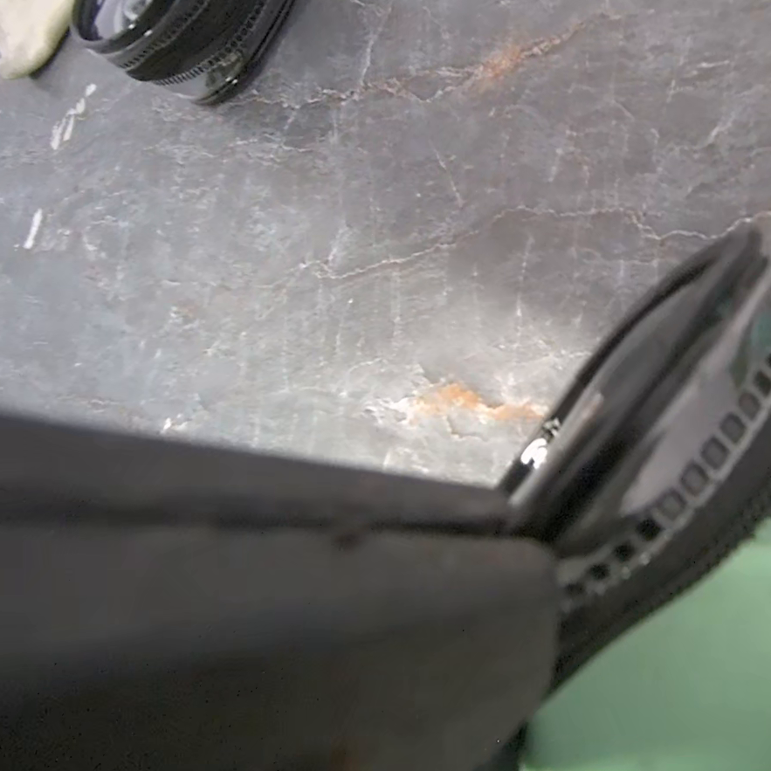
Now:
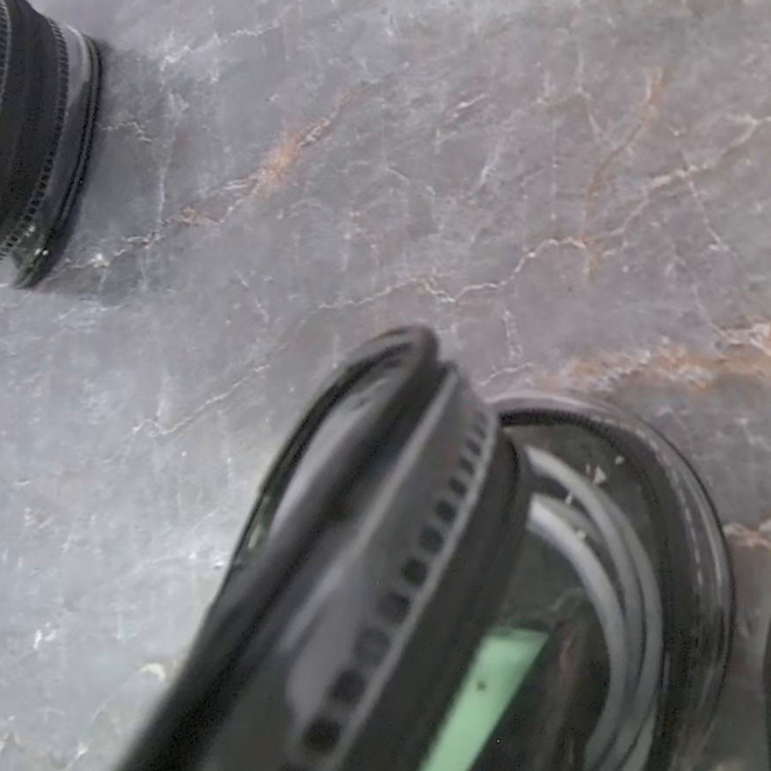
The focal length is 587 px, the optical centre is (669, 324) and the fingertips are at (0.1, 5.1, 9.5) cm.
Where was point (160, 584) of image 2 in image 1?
[304, 410]
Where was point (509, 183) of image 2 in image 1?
[738, 149]
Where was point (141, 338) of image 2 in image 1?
[323, 185]
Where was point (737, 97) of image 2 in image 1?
out of view
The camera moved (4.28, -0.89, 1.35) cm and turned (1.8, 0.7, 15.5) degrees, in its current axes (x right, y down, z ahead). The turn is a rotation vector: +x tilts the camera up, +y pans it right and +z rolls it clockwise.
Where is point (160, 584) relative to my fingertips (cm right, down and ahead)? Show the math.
In image 1: (304, 410)
Lens distortion: small
Corrected for the turn = (304, 410) rotated by (-1.8, -0.7, -15.5) degrees = (331, 526)
Parallax in x = 331 - 160 = 171 px
Pixels from centre = 331 - 669 = -338 px
Depth = (focal length * move right - pixels from centre * move ahead) / parallax = (587 * 4.28 - (-338) * 1.35) / 171 = (2512.36 - (-456.3)) / 171 = 2968.66 / 171 = 17.4 cm
Right of the camera ≈ -15.2 cm
Down from the camera ≈ 7.2 cm
From the fingertips = (right, down, depth) - fingertips = (-15.2, 7.2, 17.4) - (0.1, 5.1, 9.5) = (-15.3, 2.1, 7.9) cm
Between the fingers? no
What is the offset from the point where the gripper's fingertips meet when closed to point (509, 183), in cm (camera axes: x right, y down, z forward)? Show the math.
In image 1: (738, 149)
Lens distortion: small
Corrected for the turn = (738, 149) rotated by (-1.8, -0.7, -15.5) degrees = (684, 158)
Parallax in x = 684 - 509 = 175 px
Pixels from centre = 684 - 669 = 15 px
Depth = (focal length * move right - pixels from centre * move ahead) / parallax = (587 * 4.28 - 15 * 1.35) / 175 = (2512.36 - 20.25) / 175 = 2492.11 / 175 = 14.2 cm
Right of the camera ≈ -3.9 cm
Down from the camera ≈ -3.2 cm
From the fingertips = (right, down, depth) - fingertips = (-3.9, -3.2, 14.2) - (0.1, 5.1, 9.5) = (-4.0, -8.3, 4.7) cm
Between the fingers? no
